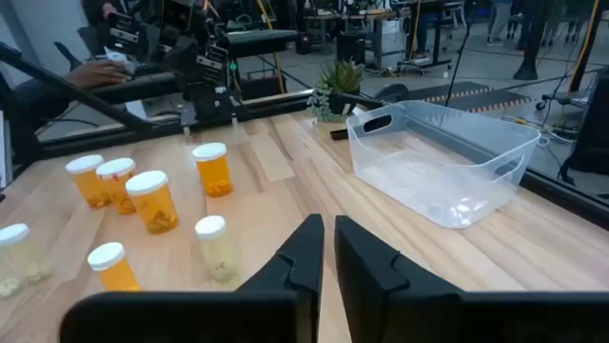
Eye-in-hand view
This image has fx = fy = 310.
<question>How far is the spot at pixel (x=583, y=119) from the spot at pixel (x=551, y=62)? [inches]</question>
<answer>112.7</answer>
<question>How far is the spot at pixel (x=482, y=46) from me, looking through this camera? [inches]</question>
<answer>196.1</answer>
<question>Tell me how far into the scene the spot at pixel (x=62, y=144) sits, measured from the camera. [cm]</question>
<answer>66.8</answer>
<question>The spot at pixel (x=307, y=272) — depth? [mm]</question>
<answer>65</answer>
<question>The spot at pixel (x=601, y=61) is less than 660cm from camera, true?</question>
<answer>Yes</answer>
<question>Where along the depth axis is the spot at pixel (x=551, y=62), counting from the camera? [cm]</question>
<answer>407.2</answer>
